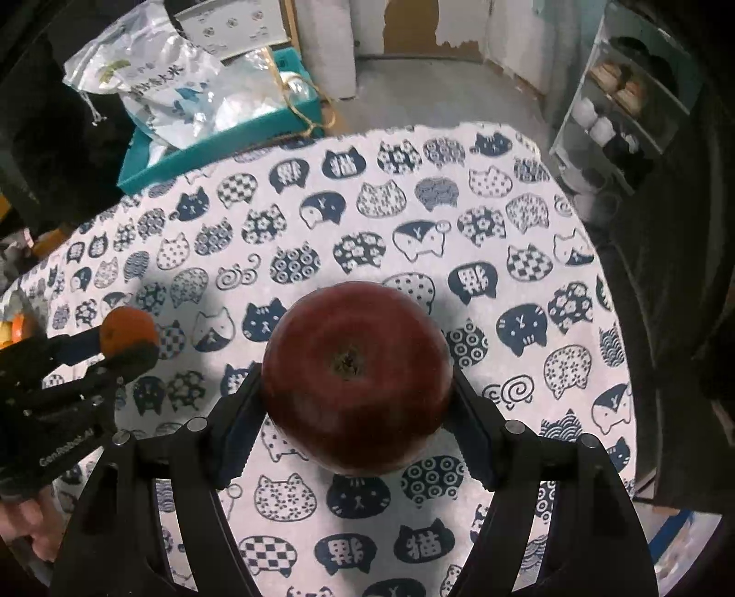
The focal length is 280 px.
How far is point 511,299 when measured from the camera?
186 millimetres

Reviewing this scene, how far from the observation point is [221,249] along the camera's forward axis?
23.1 centimetres

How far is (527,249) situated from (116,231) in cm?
42.0

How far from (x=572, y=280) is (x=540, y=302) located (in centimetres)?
3.5

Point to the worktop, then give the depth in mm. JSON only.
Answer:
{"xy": [506, 275], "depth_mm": 192}

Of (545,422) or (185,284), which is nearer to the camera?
(545,422)

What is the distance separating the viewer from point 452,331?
0.624ft

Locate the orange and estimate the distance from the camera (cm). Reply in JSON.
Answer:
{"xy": [127, 328], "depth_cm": 13.2}

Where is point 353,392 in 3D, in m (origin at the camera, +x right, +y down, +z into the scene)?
(0.000, 0.028, 0.079)

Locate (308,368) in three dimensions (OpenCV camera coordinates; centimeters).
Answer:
(-1.4, 2.2, 8.4)

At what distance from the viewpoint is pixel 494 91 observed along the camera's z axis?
93.6 centimetres

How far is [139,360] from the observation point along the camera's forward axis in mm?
130

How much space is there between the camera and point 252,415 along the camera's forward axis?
0.295 feet

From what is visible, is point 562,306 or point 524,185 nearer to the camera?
point 562,306

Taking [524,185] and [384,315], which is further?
[524,185]

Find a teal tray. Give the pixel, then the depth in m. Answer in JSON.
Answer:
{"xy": [207, 152], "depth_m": 0.333}

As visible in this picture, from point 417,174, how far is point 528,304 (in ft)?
0.479

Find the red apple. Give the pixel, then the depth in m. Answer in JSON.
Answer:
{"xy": [356, 379], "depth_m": 0.081}

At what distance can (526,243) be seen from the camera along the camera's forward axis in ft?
0.637

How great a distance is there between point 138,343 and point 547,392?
26.9 cm

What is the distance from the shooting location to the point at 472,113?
85.3 centimetres
